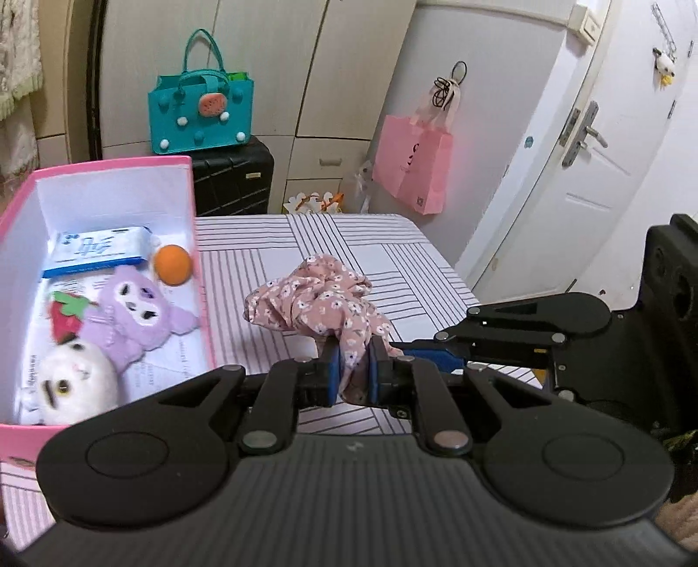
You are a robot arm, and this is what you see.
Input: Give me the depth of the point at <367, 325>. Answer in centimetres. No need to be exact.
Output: 15
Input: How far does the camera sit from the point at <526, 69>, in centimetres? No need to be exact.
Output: 65
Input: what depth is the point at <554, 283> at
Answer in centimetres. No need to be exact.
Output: 133
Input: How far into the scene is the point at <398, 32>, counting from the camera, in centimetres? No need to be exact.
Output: 99
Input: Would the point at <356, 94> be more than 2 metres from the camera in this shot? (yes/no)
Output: No
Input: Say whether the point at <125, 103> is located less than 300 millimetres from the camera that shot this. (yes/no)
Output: No
